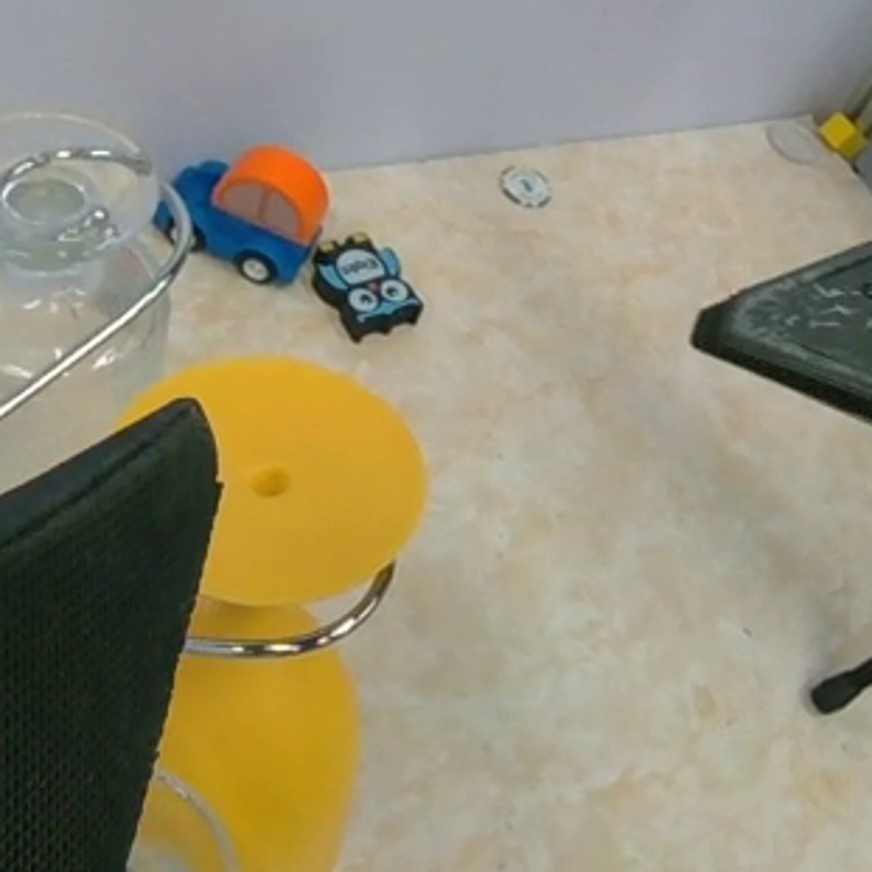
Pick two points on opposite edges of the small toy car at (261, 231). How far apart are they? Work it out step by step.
Actual span ≈ 8.0 cm
Edge pixels: (241, 157), (275, 281)
Span in the image = √((275 − 241)² + (281 − 157)²) = 129 px
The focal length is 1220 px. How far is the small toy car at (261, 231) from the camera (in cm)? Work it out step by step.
Distance from the camera = focal length × actual span ÷ span in the image = 1220 × 8.0 ÷ 129 = 75.7 cm
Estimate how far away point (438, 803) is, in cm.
58.7
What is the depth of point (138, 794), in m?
0.121
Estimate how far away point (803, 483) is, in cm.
81.5
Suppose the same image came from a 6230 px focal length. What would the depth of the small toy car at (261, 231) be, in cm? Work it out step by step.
Distance from the camera = focal length × actual span ÷ span in the image = 6230 × 8.0 ÷ 129 = 386.4 cm
